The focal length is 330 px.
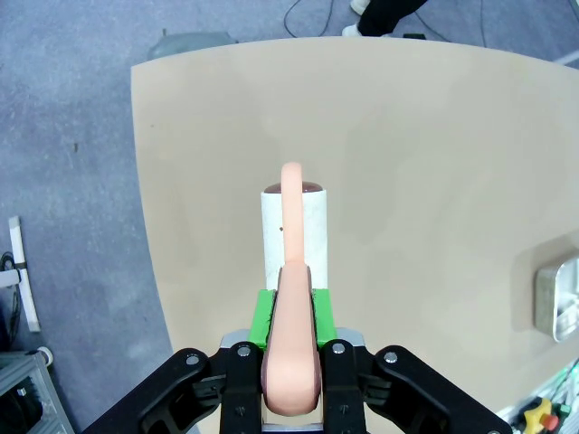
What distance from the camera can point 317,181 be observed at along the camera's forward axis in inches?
14.45

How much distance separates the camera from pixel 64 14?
3.724 feet

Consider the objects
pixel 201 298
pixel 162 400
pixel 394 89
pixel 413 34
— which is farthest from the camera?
pixel 413 34

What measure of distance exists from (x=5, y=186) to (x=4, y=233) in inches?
8.37

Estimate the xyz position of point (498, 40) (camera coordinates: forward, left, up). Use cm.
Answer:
(151.6, -130.0, 112.6)

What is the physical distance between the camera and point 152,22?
120.3cm

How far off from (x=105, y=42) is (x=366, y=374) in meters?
1.614

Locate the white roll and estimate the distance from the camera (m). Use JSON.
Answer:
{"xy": [315, 235], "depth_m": 0.199}

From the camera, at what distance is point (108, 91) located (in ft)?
3.841

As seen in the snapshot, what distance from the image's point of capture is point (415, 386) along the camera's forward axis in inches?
3.38

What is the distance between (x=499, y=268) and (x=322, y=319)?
40.4 centimetres

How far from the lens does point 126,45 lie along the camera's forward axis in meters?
1.184

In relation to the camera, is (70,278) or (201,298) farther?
(70,278)

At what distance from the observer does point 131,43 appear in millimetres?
1187

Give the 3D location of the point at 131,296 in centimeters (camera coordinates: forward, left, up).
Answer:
(117.6, 61.6, -29.2)

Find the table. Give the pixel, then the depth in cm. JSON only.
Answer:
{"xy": [407, 163], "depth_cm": 38.4}

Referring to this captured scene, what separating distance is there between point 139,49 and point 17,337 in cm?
142.4

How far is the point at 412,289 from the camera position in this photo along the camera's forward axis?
382 millimetres

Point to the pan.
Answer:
(561, 297)

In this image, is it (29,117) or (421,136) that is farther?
(29,117)
